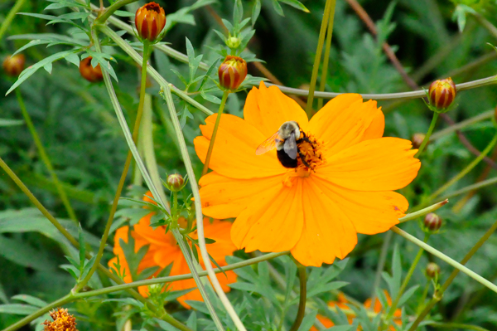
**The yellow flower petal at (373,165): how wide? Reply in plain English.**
I'd estimate 1.4 cm.

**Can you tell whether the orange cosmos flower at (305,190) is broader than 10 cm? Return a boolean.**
False

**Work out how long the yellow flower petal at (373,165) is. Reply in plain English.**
close to 2.9 cm

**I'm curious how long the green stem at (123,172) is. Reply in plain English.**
Maybe 6.7 cm.

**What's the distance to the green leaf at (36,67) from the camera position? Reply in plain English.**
Looks like 21.1 cm.

